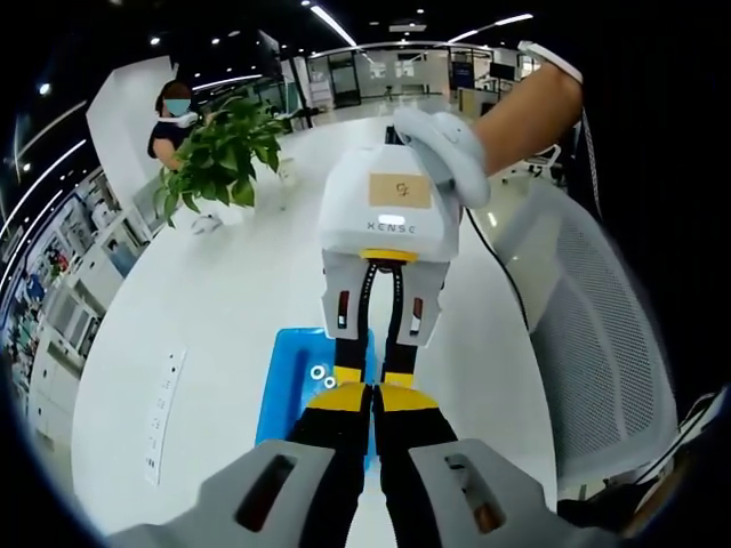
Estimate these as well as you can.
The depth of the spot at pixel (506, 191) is 190.4 centimetres.
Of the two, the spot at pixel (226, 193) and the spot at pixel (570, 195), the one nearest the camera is the spot at pixel (570, 195).
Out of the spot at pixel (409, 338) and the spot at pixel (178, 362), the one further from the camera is the spot at pixel (178, 362).
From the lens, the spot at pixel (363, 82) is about 429.3 centimetres away.
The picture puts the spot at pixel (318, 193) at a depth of 64.5 centimetres.
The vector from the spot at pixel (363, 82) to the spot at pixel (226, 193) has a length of 573.0 centimetres.
